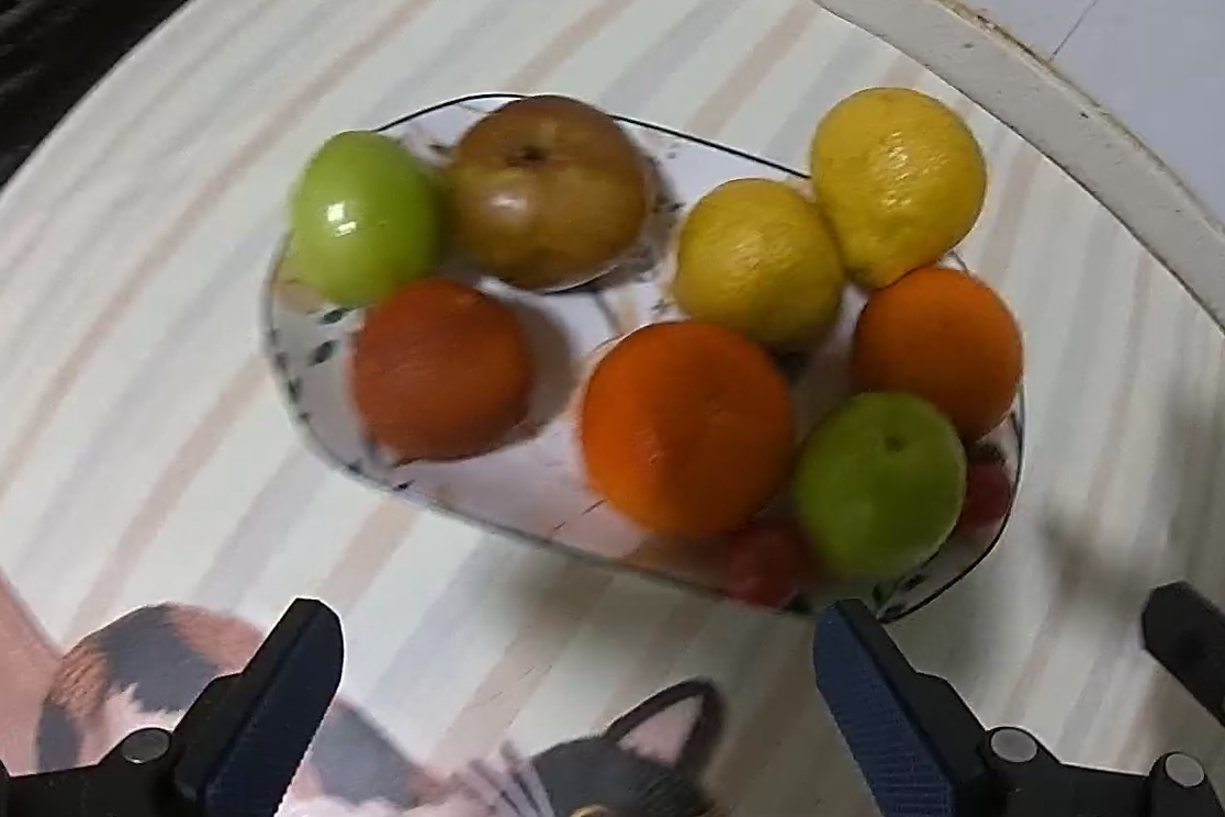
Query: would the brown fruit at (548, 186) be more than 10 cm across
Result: No
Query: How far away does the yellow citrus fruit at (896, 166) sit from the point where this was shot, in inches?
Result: ~7.0 in
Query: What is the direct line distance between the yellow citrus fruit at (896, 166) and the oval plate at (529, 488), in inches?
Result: ~6.0 in
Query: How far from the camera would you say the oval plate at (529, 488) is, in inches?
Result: ~8.3 in
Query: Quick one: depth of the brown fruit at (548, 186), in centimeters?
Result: ~18.8 cm
